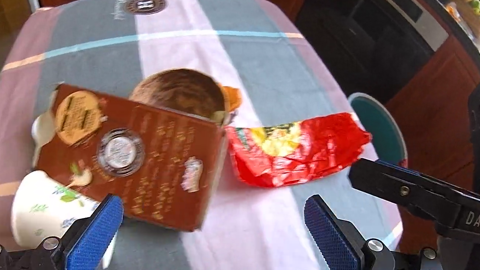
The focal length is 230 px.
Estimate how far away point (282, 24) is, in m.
0.44
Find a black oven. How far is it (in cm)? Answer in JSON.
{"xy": [366, 17], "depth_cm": 63.4}
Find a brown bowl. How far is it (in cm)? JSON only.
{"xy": [178, 92], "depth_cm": 26.3}
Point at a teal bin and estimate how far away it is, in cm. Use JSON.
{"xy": [381, 131], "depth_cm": 49.7}
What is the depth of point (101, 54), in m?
0.30
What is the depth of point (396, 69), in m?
0.59
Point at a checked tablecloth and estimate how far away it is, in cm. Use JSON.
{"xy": [255, 50], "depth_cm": 36.7}
